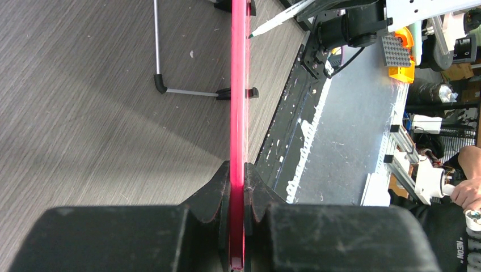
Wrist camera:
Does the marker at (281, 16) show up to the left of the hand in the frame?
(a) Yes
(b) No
b
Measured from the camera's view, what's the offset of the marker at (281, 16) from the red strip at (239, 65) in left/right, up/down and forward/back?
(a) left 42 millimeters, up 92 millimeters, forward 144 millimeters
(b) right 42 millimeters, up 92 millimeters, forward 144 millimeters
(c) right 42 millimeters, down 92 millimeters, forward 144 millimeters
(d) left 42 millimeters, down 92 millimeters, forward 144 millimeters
b
